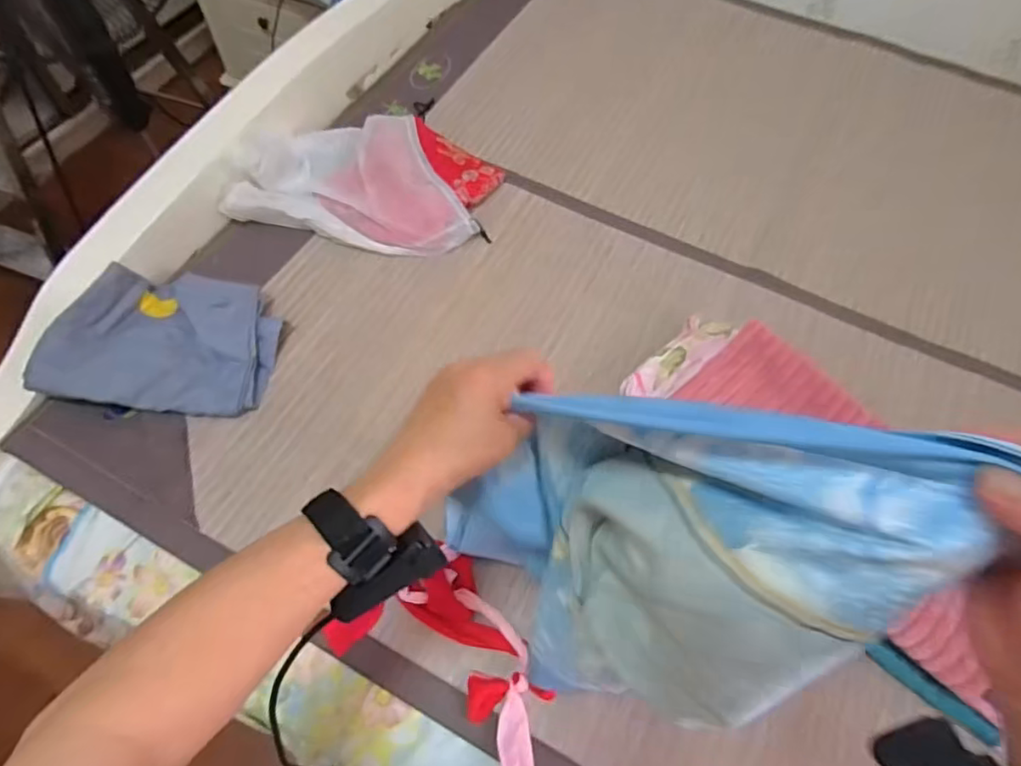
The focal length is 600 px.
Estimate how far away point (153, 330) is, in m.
0.735
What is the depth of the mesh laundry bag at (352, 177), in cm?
94.5
